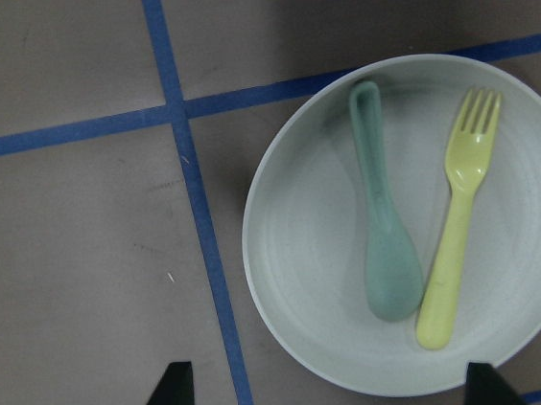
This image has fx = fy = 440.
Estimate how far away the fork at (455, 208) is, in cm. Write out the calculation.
Real size ≈ 16.1 cm
Edge pixels: (425, 348), (482, 89)
Apparent size = √((482 - 425)² + (348 - 89)²) = 265 px
Distance = focal length × real size / apparent size = 440 × 16.1 / 265 = 26.7 cm
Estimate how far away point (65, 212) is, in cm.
25.9
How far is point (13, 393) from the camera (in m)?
0.29
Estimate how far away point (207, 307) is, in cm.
28.2
